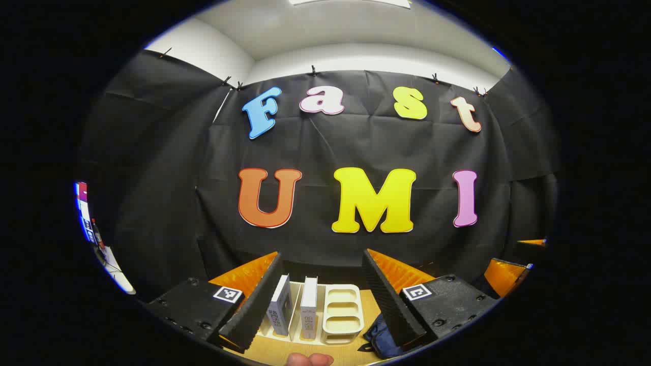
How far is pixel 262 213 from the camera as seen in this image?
613 mm

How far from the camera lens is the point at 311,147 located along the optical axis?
0.636 meters

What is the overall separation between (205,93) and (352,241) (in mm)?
1116

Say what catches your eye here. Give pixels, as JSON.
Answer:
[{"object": "bookshelf", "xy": [342, 314]}, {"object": "schoolbag", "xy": [379, 338]}]

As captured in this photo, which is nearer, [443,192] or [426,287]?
[426,287]

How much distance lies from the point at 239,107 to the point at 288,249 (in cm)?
86.1

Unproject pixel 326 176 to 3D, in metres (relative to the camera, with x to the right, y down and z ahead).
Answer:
(0.008, -0.040, 0.608)

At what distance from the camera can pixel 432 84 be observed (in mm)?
579

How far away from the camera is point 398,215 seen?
0.546 metres

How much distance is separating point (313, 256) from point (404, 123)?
2.412ft

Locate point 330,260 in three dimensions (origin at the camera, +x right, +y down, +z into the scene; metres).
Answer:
(0.024, 0.333, 0.568)

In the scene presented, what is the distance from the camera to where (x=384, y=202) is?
561 millimetres

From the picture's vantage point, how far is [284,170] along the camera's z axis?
2.084 feet

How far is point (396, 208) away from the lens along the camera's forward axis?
0.551 metres

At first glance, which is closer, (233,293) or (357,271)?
(233,293)

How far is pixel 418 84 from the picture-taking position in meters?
0.591

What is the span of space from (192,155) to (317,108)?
656 mm

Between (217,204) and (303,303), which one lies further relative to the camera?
(217,204)
